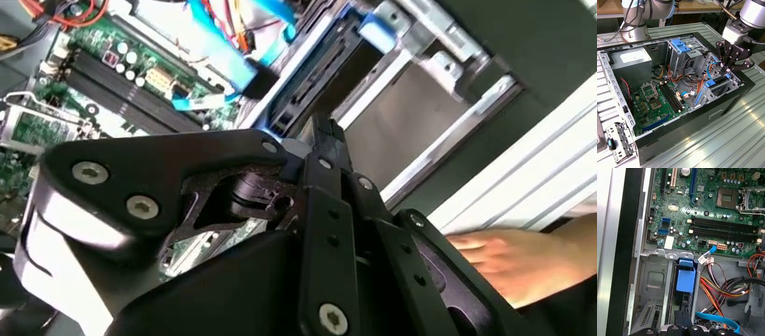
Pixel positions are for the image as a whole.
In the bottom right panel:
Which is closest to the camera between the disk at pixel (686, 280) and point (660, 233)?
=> disk at pixel (686, 280)
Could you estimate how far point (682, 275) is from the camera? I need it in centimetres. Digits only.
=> 19.1
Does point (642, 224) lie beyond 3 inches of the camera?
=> Yes
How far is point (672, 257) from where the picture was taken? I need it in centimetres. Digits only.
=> 19.0
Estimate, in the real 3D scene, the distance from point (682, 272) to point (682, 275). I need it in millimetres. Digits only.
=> 4
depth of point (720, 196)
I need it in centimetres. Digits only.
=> 33.9
